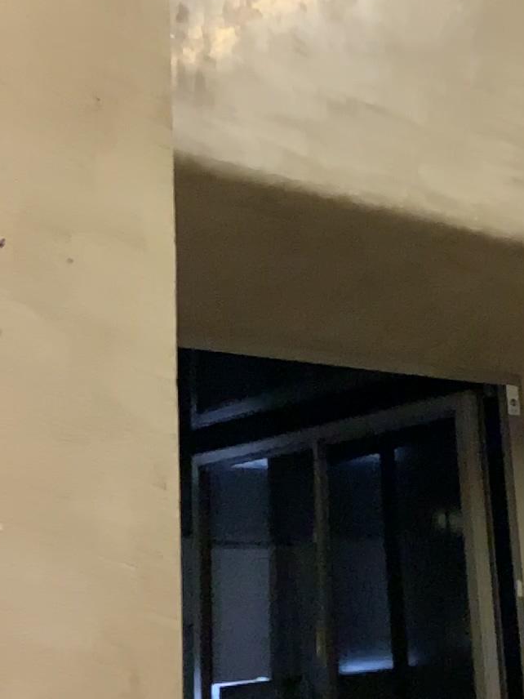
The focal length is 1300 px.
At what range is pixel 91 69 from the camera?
2.34 meters

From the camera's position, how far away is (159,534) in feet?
7.22

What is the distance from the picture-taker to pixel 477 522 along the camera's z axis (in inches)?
155

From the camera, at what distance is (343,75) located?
2.98 meters

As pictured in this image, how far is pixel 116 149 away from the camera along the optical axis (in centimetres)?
234

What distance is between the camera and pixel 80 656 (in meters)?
2.08

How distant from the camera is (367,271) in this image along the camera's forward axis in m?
3.19

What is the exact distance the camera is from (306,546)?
4.43m

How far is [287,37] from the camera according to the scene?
288 centimetres
